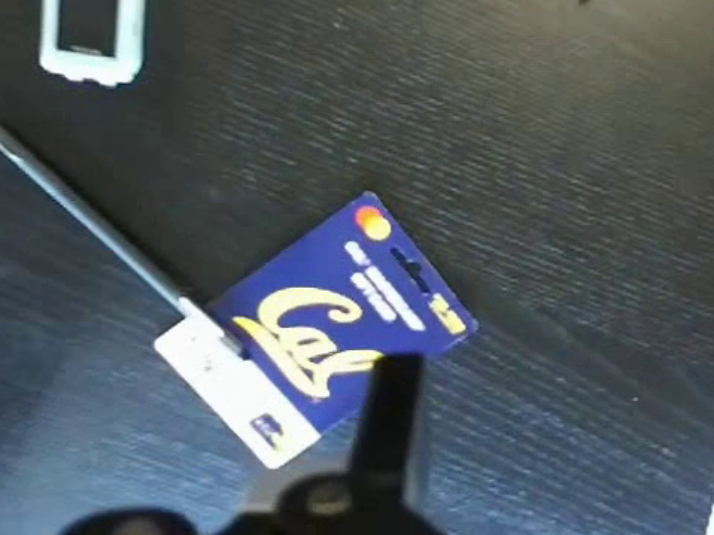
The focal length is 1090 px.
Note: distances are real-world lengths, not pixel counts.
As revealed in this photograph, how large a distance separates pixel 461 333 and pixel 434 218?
0.064 m

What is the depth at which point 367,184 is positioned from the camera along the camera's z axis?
53.9 cm

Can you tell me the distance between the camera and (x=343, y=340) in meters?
0.566

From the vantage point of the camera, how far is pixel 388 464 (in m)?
0.128

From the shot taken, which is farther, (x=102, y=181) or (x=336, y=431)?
(x=336, y=431)

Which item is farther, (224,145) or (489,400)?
(489,400)

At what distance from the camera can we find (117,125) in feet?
1.736

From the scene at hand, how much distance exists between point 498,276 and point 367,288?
0.219 ft

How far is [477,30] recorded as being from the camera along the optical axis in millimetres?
512

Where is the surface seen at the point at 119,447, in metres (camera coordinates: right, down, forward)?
(-0.120, 0.094, 0.590)

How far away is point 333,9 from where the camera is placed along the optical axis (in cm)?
50.9

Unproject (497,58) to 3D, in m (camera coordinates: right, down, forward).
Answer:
(0.067, -0.099, 0.516)

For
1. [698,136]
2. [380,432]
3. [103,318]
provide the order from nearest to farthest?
[380,432] < [698,136] < [103,318]

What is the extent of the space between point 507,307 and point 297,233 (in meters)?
0.113

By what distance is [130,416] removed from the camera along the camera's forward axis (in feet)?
1.915

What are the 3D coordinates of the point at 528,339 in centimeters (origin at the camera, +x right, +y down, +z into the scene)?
(9.0, 3.8, 56.8)

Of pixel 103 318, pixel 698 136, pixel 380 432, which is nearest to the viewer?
pixel 380 432

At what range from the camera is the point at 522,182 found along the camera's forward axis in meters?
0.538

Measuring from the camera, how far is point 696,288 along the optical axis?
55.9 cm

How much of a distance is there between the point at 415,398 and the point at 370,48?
39.0cm

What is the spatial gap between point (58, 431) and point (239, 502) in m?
0.099

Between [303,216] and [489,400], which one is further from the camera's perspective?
[489,400]

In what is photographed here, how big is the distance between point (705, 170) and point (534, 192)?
8.8 centimetres
